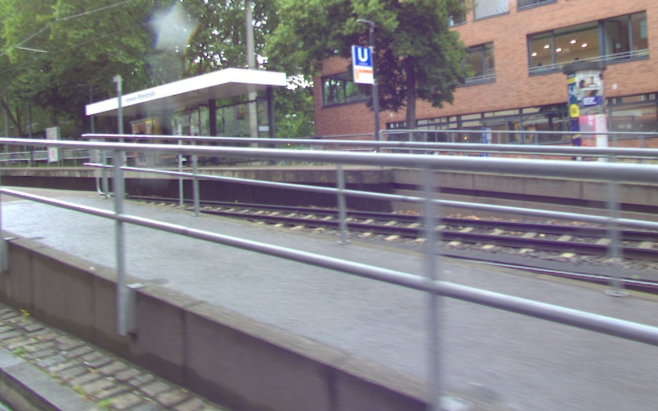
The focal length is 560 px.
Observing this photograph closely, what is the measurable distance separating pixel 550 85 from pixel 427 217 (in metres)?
19.4

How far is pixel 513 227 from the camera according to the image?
10.1 metres

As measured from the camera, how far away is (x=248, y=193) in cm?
1835

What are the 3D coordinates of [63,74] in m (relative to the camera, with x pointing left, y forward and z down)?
(16.74, 36.94, -8.20)

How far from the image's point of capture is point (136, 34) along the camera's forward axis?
27.9 metres

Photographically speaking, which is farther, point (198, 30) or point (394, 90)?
point (198, 30)

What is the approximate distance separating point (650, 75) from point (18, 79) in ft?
135

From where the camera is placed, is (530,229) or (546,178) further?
(546,178)

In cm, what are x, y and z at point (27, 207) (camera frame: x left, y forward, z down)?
(347, 693, 0)

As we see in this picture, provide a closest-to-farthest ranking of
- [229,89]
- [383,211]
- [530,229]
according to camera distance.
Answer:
[530,229] < [383,211] < [229,89]

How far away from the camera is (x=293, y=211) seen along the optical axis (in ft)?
47.1

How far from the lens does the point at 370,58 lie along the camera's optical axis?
1580 cm

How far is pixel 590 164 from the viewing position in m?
18.4

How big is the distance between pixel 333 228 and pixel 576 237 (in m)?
4.36

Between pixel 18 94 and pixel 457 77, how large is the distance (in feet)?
107

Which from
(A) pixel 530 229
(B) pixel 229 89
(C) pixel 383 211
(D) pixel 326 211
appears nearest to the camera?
(A) pixel 530 229

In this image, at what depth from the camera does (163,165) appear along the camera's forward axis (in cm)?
2252

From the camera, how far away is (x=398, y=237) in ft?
31.0

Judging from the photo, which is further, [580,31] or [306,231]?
[580,31]

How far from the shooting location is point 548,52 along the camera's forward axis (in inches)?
1323

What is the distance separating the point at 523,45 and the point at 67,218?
88.7 feet

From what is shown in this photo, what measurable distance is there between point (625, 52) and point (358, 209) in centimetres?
2161

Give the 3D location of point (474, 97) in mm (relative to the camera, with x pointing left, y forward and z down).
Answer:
(-8220, 30661, -5913)
